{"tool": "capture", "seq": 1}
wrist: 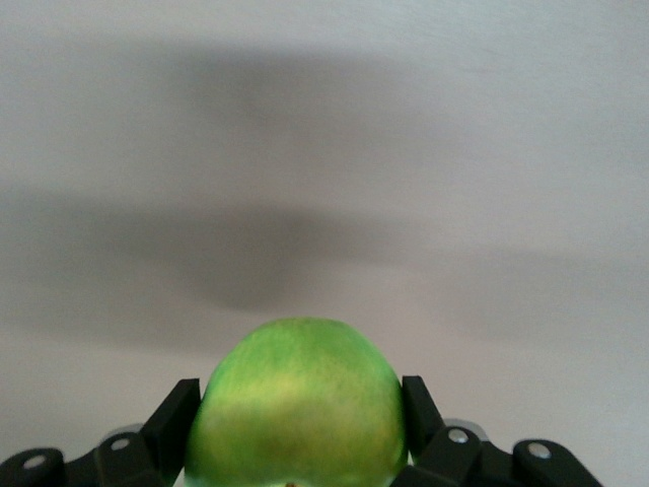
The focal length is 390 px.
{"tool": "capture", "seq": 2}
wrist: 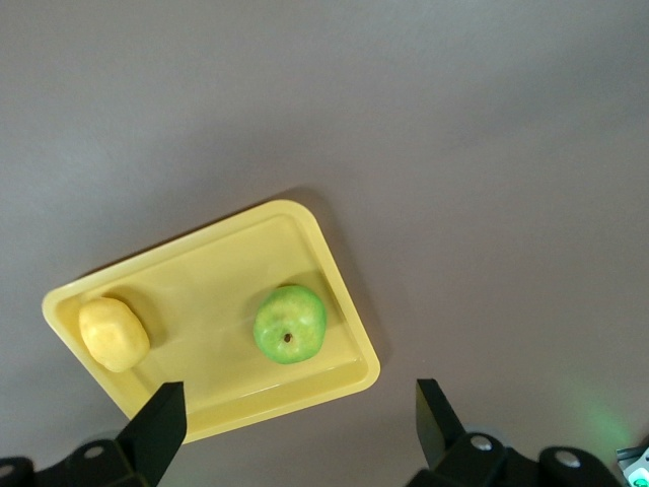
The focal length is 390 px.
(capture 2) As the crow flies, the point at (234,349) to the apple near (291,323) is 13.4 cm.
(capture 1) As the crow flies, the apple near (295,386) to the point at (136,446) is 4.6 cm.
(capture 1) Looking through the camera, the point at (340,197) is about 26.5 cm away.
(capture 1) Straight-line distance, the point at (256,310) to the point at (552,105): 24.9 cm.
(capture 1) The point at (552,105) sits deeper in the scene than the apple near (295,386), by 10.7 cm.
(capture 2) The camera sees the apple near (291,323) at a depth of 39.6 cm.
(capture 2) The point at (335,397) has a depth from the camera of 49.1 cm.
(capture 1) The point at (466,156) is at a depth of 24.6 cm.
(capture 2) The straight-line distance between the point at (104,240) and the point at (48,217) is 6.3 cm.
